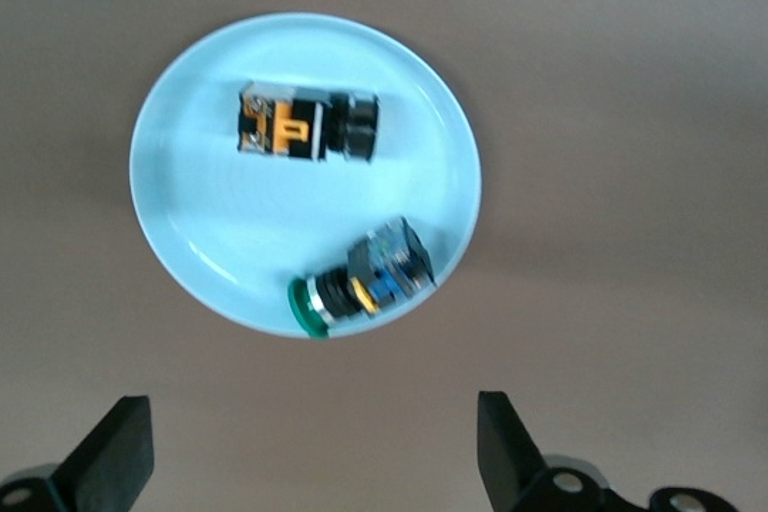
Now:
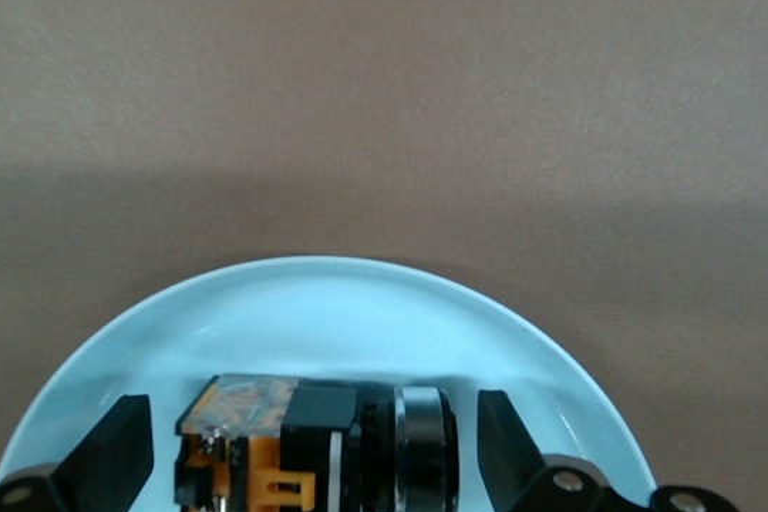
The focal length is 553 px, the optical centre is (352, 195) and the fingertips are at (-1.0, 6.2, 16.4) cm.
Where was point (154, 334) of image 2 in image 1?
[216, 55]
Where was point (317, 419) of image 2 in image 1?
[310, 98]
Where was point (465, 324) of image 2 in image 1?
[393, 63]
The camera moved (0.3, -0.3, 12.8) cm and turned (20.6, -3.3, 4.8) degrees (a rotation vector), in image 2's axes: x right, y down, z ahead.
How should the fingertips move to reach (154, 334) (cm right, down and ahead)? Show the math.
In image 1: (216, 55)
Lens distortion: small
Corrected for the turn = (216, 55) rotated by (-20.6, 3.3, -4.8) degrees = (250, 267)
Shift in x = 250 - 154 = 96 px
Pixels from centre = 250 - 352 = -102 px
Depth = (focal length × move right - pixels from centre × move ahead) / shift = (553 × 0.3 - (-102) × 12.8) / 96 = (165.9 - (-1305.6)) / 96 = 1471.5 / 96 = 15.3 cm
Right of the camera = (x - centre x) × depth / focal length = (154 - 352) × 15.3 / 553 = -5.5 cm
Down from the camera = (y - centre y) × depth / focal length = (334 - 195) × 15.3 / 553 = 3.8 cm
From the fingertips = (right, down, depth) - fingertips = (-5.5, 3.8, 15.3) - (-1.0, 6.2, 16.4) = (-4.5, -2.4, -1.1) cm
Between the fingers? no
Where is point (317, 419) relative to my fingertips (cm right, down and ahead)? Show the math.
In image 1: (310, 98)
Lens distortion: small
Corrected for the turn = (310, 98) rotated by (-20.6, 3.3, -4.8) degrees = (343, 301)
Shift in y = 301 - 419 = -118 px
Pixels from centre = 301 - 195 = 106 px
Depth = (focal length × move down - pixels from centre × move ahead) / shift = (553 × (-0.3) - 106 × 12.8) / (-118) = (-165.9 - 1356.8) / (-118) = -1522.7 / (-118) = 12.9 cm
Right of the camera = (x - centre x) × depth / focal length = (317 - 352) × 12.9 / 553 = -0.8 cm
Down from the camera = (y - centre y) × depth / focal length = (419 - 195) × 12.9 / 553 = 5.2 cm
From the fingertips = (right, down, depth) - fingertips = (-0.8, 5.2, 12.9) - (-1.0, 6.2, 16.4) = (0.2, -1.0, -3.5) cm
Between the fingers? maybe
